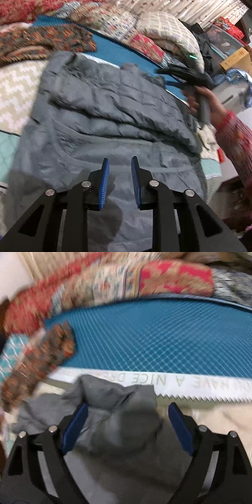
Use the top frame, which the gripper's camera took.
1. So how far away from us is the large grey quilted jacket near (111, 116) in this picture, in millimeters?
191 millimeters.
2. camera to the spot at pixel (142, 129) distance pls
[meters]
That's 0.226 meters.
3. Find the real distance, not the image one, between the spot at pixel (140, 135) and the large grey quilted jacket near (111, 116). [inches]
2.6 inches or so.
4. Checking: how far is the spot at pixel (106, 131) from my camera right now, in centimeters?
The camera is 19.1 centimeters from the spot at pixel (106, 131).
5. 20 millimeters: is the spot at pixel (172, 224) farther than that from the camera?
yes
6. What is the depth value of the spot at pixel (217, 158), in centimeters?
I'd say 59.0 centimeters.
